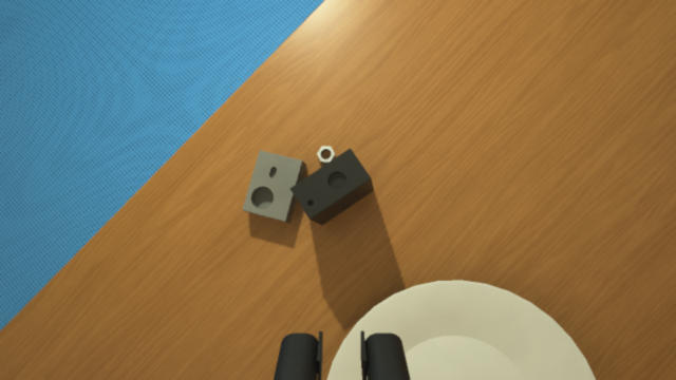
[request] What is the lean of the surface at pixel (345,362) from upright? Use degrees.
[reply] 70
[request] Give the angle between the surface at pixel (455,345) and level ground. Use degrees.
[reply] 0
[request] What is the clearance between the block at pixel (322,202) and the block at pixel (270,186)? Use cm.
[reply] 1
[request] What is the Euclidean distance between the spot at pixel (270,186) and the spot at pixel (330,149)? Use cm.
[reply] 7
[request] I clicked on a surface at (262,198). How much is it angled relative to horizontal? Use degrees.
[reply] 1
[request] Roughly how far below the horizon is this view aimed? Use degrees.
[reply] 79
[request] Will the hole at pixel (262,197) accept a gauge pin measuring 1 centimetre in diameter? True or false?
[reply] true
